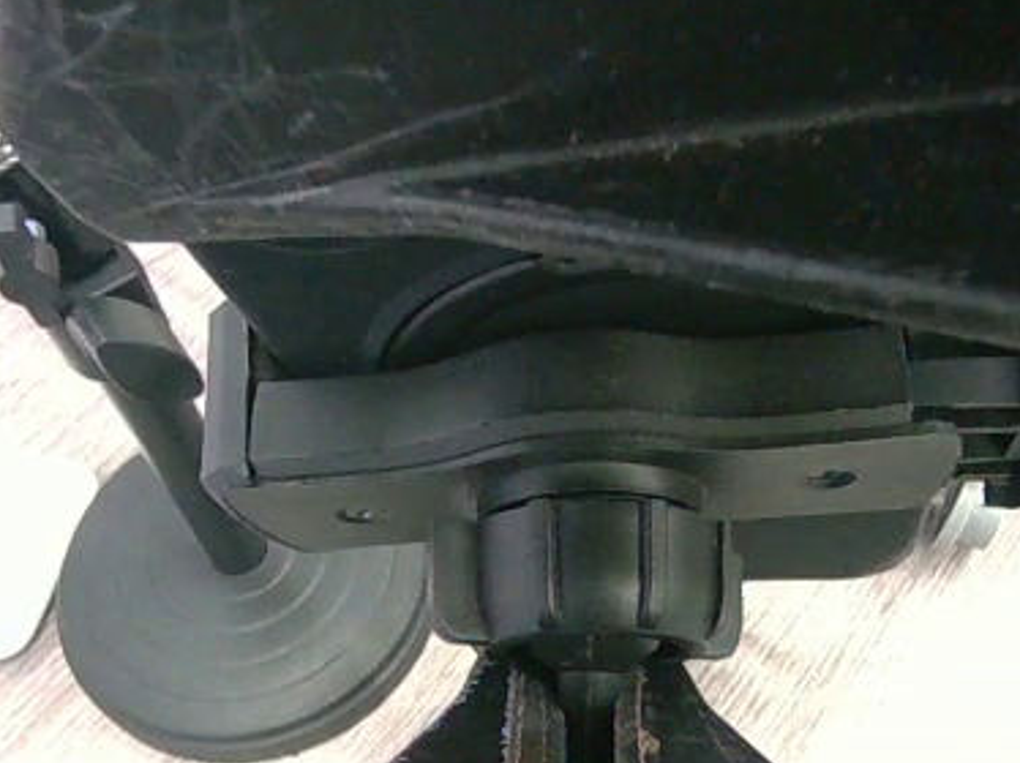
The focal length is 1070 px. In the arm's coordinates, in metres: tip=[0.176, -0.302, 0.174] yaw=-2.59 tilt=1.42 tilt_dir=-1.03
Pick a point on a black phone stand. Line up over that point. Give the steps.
Black phone stand: pixel (579, 442)
Spot straight below the gripper: (586, 646)
Gap right in the image ≈ -0.001 m
Gap up in the image ≈ -0.002 m
Image right, in the arm's axes = (cos(yaw), sin(yaw)) = (cos(-2.59), sin(-2.59)) = (-0.852, -0.524)
Image up, in the arm's axes = (-sin(yaw), cos(yaw)) = (0.524, -0.852)
Move = gap right × image right + gap up × image up = -0.001 × (-0.852, -0.524) + (-0.002) × (0.524, -0.852) = (0.000, 0.002) m
Goal = tip + move = (0.176, -0.302) + (0.000, 0.002) = (0.176, -0.300) m
Distance to move = √(0.000² + 0.002²) = 0.002 m
Lined up before the move (within 0.02 m)? 0.002 < 0.02, so yes
